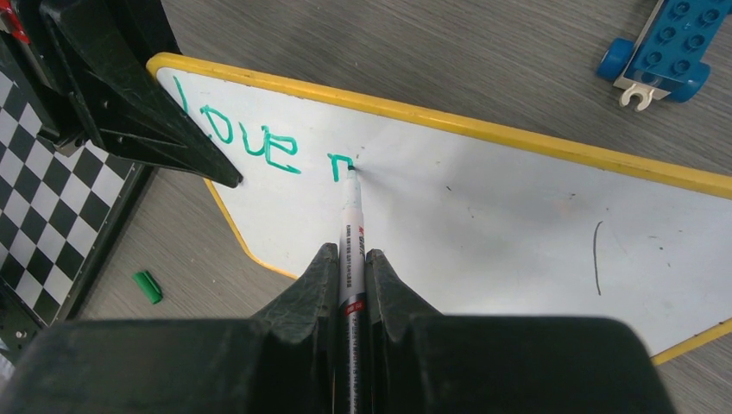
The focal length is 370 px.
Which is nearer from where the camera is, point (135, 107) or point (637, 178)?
point (637, 178)

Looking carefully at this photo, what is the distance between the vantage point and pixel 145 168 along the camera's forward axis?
40.1cm

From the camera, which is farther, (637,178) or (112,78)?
(112,78)

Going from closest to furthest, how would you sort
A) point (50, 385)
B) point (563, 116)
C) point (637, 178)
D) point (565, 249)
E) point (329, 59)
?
point (50, 385) < point (637, 178) < point (565, 249) < point (563, 116) < point (329, 59)

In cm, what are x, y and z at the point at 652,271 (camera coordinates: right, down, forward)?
(12.4, 2.5, 15.8)

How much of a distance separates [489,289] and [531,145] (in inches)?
4.59

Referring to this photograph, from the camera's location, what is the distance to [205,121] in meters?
0.205

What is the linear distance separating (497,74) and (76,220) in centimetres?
47.2

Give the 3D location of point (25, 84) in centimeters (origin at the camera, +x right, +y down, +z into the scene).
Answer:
(-16.0, -6.0, 17.6)

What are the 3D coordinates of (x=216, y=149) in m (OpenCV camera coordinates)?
(-0.086, -0.037, 0.221)

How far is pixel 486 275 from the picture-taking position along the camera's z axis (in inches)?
8.50

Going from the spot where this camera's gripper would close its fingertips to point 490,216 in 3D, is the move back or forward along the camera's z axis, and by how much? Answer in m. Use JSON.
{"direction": "forward", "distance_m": 0.024}

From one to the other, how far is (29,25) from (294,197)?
0.460 ft

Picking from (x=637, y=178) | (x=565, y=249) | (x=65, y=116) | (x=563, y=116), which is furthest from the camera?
(x=563, y=116)

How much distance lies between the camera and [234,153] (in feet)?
0.721

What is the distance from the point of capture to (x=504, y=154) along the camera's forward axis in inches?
5.57

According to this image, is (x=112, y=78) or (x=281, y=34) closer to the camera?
(x=112, y=78)

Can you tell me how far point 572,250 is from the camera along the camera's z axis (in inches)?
6.61

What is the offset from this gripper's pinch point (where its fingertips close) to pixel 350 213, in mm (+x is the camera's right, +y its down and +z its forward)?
(-2, -17, 3)

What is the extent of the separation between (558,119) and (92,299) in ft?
1.757

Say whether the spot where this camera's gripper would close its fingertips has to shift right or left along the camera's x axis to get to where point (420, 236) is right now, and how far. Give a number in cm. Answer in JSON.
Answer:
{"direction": "right", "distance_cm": 3.6}

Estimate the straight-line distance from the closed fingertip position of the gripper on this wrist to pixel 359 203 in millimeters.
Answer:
24

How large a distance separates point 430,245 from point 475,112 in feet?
0.504

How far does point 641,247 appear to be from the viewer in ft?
0.489

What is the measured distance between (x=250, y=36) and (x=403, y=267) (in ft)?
0.940

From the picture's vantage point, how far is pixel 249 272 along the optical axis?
0.381 meters

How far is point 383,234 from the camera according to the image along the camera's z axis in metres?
0.222
